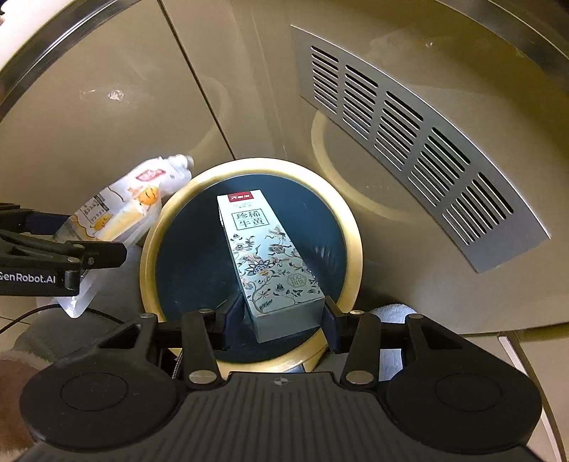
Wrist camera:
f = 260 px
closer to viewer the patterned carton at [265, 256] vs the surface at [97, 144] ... patterned carton at [265, 256]
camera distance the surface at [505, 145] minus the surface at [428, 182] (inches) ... -3
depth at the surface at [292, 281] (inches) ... 5
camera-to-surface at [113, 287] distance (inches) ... 12
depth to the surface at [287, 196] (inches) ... 15
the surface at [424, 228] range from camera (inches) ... 8
